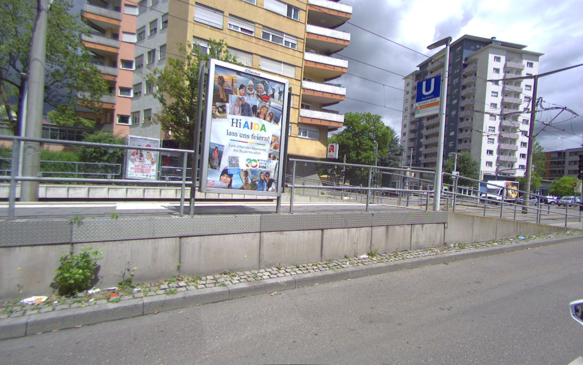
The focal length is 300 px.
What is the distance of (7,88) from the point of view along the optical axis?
2738 centimetres

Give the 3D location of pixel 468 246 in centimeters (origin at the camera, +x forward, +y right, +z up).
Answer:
(716, 418, -141)

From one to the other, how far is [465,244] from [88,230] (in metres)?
7.75

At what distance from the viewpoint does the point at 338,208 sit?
6.01 metres

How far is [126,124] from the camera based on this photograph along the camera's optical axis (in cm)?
3125

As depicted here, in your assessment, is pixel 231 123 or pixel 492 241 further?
pixel 492 241

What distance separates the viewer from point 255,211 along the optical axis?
16.5 ft

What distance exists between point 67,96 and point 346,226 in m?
25.2

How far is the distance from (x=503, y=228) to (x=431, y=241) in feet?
10.9

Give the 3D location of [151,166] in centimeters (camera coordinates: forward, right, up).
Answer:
(1391, -661, 79)

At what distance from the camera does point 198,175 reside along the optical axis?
419 centimetres

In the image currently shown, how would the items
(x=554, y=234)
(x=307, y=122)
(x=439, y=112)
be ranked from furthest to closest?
1. (x=307, y=122)
2. (x=554, y=234)
3. (x=439, y=112)

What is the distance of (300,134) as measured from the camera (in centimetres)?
3079

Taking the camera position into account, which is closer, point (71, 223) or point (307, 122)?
point (71, 223)

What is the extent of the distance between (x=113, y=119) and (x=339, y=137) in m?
25.9

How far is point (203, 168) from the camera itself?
4265 millimetres

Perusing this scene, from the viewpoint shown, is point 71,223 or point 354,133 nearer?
point 71,223

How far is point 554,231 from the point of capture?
10.2 meters

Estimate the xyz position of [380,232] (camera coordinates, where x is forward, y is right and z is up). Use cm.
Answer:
(609, 176, -93)

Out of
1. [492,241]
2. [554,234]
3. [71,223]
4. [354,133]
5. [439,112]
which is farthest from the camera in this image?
[354,133]

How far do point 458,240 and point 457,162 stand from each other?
58.2m

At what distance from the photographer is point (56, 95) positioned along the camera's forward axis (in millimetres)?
24832

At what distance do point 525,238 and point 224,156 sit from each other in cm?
884
